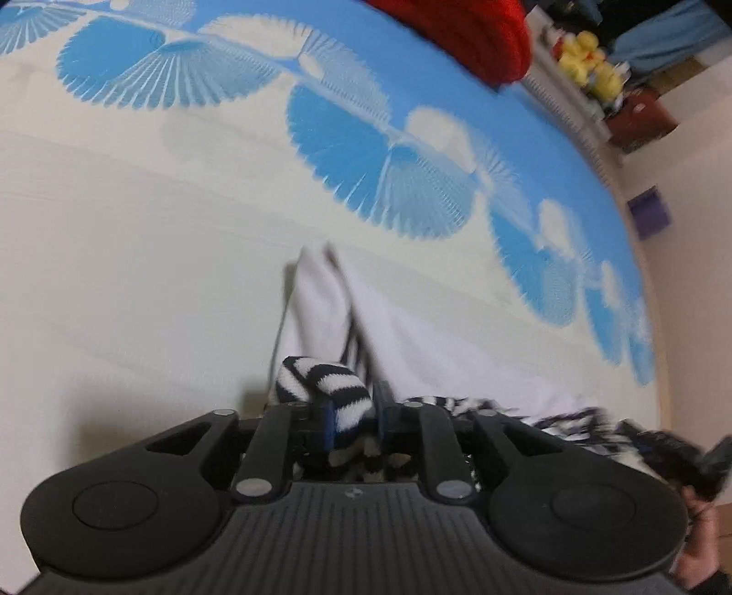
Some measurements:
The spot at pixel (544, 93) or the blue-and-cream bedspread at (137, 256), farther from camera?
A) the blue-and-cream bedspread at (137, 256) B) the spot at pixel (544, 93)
B)
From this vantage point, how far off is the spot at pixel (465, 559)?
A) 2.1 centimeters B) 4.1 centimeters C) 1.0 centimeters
B)
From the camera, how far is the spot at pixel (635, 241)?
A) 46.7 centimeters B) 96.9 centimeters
B)
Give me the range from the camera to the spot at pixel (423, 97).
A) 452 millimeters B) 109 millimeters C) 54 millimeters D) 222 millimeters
A)
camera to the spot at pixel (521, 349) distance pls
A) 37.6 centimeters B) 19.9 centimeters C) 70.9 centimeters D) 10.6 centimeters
A)
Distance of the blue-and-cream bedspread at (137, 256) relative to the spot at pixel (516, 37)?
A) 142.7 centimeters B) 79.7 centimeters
B)
